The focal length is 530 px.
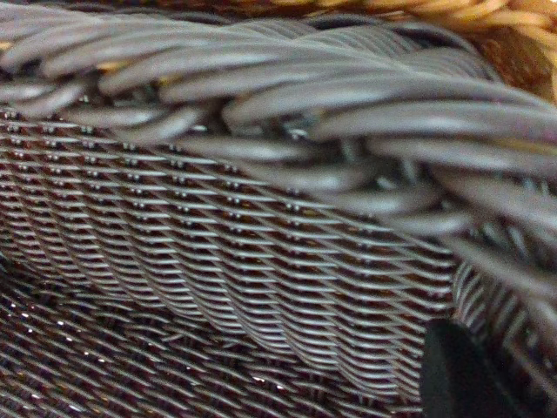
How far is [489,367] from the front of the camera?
0.331 feet

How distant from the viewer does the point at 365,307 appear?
7.53 inches

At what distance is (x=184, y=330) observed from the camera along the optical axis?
0.851 feet

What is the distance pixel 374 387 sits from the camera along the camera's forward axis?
218mm

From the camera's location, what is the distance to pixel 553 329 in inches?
3.71

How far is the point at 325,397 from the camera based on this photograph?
23.1 cm

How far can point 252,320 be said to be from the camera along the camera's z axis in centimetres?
22.7

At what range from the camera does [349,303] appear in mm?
193
